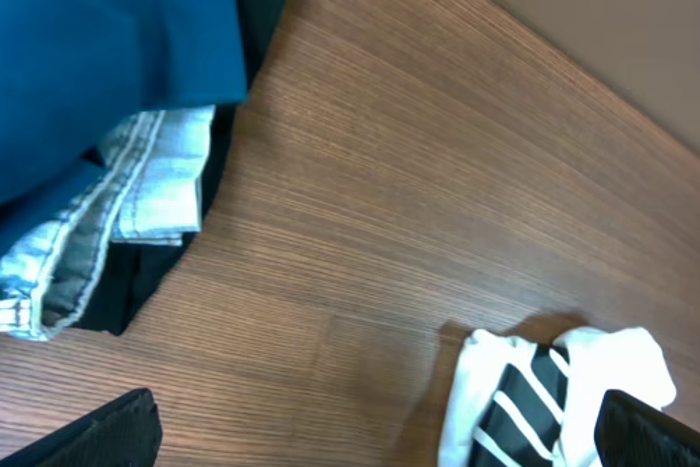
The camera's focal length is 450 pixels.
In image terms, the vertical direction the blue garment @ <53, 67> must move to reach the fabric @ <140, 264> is down.
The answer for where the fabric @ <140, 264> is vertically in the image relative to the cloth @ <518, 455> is up.
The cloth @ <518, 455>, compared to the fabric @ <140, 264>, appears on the right side in the image.
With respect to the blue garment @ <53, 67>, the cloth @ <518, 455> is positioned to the right in the frame.
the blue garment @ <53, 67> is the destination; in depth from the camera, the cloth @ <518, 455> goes closer
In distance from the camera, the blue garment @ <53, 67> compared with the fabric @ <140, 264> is closer.
